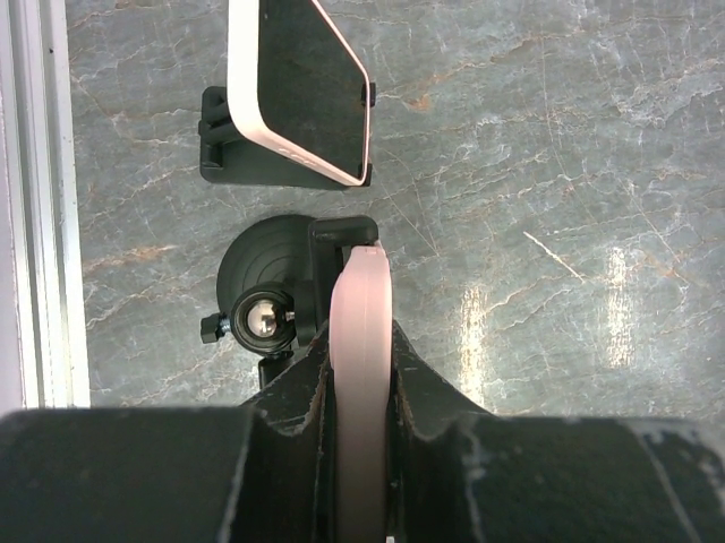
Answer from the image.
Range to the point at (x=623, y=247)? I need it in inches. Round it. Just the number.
15

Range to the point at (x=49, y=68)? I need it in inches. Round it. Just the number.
13

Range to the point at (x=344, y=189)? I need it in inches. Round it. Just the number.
13

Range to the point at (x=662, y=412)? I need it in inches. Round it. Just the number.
15

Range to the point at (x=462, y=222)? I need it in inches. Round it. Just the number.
14

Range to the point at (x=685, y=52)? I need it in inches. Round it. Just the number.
15

